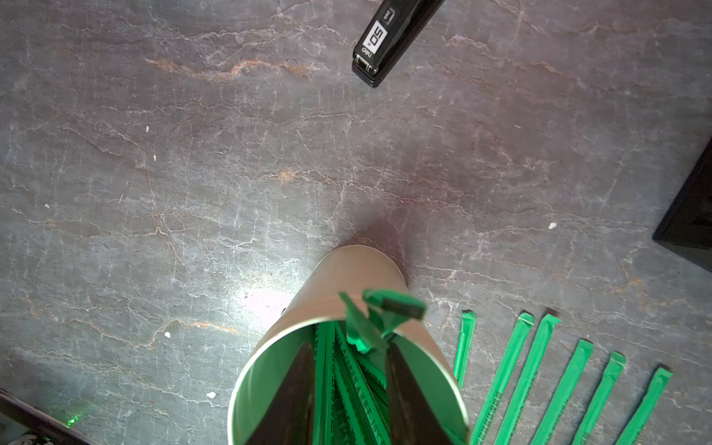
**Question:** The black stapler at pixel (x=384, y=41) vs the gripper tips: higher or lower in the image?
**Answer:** The black stapler at pixel (x=384, y=41) is higher in the image.

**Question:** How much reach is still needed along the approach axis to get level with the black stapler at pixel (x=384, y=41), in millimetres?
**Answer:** About 189 mm, forward only.

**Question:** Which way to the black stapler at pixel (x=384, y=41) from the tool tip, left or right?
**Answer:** Going by the photo, right.

